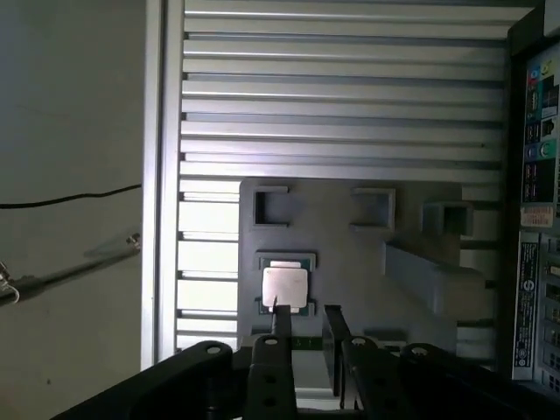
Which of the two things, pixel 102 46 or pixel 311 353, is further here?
pixel 102 46

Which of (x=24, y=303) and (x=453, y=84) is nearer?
(x=453, y=84)

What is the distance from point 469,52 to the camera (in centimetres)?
33.4

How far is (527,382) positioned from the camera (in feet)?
1.06

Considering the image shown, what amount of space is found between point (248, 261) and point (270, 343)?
225 mm

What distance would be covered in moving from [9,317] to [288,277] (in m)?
1.33

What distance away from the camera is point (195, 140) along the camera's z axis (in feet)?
1.12

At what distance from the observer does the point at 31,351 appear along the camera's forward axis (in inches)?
47.53

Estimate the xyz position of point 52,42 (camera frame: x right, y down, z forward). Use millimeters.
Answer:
(-789, -595, 1184)

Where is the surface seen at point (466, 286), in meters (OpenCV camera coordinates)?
(0.108, 0.042, 0.199)

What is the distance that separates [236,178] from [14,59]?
1.32m

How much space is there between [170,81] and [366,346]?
1.051ft

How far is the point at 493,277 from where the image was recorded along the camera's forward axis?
0.34 metres

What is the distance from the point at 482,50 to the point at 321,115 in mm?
169

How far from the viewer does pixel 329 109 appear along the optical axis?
34.0cm

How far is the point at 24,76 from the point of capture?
118.9 cm

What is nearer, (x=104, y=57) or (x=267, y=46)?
(x=267, y=46)

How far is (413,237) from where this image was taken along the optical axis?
13.28 inches

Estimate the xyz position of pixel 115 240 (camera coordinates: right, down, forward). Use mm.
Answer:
(-572, 89, 1188)

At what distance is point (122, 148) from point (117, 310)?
561 millimetres

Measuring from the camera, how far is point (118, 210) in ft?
3.90
